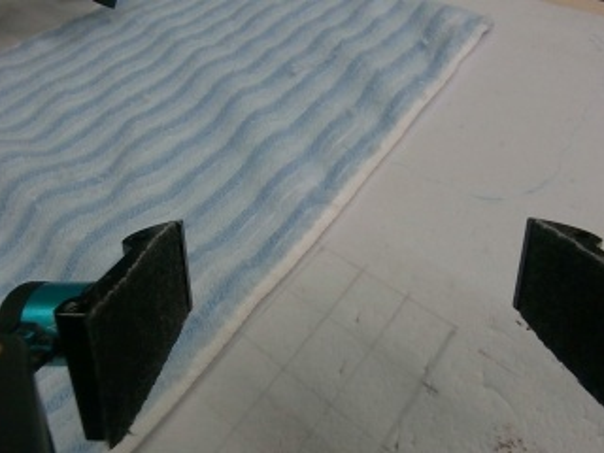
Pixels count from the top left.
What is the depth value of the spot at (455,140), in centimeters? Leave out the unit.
20.3
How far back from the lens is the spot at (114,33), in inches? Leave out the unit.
11.3
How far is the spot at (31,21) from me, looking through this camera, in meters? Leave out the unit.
0.303
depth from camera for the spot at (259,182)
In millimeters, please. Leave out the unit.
189
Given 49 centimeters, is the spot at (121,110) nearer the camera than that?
yep
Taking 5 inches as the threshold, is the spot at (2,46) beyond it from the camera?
yep
